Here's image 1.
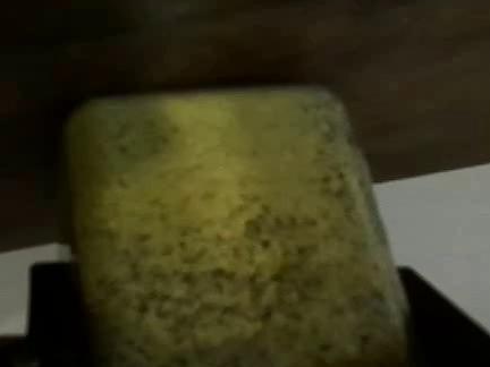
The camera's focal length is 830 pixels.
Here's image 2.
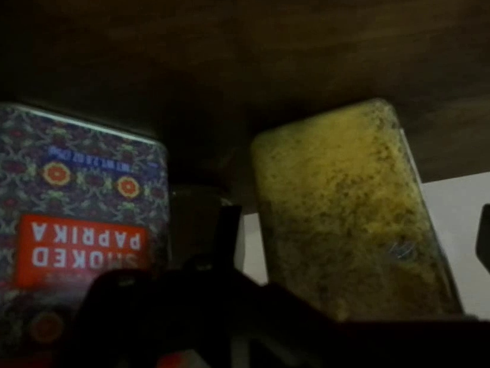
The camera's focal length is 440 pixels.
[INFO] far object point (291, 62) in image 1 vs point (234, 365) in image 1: point (291, 62) in image 1
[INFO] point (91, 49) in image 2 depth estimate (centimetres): 12.3
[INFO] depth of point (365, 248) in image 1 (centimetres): 16.0
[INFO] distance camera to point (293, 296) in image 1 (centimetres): 15.0
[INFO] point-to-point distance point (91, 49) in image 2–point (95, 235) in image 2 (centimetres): 5.7
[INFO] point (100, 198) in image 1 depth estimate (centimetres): 15.4
